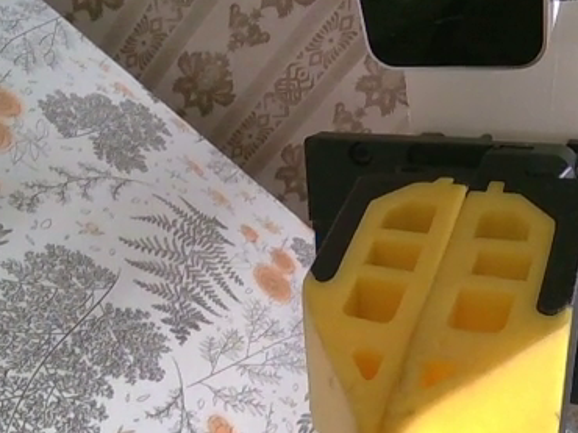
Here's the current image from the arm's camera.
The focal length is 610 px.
Please tell me the depth of the spot at (60, 85) as seen from the camera. Roughly is fine.
approximately 531 mm

What is the Euclidean distance between the spot at (366, 366) and the spot at (360, 196)? Roughly is fine.
approximately 46 mm

How far off is the spot at (366, 366) from whoever took this picture? Roughly is fine.
approximately 101 mm

Give me the range from the camera to the spot at (238, 400). Roughly is fine.
approximately 399 mm

Looking at this photo, what's the depth of the spot at (158, 55)? Roughly is fine.
approximately 679 mm

Assess if the spot at (322, 188) is at a larger distance from the camera than the spot at (413, 41). Yes or no?
yes

